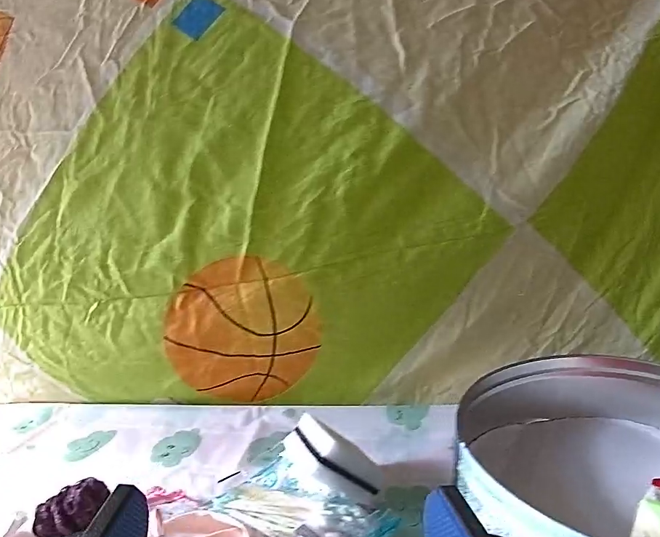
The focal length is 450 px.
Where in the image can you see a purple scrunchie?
(73, 506)

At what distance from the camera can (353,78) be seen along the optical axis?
345 mm

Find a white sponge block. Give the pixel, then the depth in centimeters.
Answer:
(338, 450), 25.1 centimeters

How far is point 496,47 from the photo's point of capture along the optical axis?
33.3cm

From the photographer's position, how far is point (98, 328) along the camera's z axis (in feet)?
1.300

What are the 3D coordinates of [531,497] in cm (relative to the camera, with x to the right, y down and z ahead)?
(13.9, 14.2, 24.7)

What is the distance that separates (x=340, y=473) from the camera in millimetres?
249

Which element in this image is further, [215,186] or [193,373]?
[193,373]

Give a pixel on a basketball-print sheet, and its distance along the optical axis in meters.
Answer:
[280,163], 0.358 meters

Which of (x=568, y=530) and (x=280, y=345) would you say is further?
(x=280, y=345)

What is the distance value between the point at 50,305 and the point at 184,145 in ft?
0.716

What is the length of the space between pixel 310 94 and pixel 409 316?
0.681 ft

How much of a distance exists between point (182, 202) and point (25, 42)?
0.279 m

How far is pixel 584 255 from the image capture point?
0.377m

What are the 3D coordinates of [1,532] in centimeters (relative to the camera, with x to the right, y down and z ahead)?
(-23.6, 17.6, 21.2)

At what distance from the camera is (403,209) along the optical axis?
0.361 m

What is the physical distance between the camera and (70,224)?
14.92 inches

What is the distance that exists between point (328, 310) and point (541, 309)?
7.94 inches

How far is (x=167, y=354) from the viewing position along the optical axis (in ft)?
1.312

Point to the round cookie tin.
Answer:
(636, 498)

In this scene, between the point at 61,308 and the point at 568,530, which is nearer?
the point at 568,530
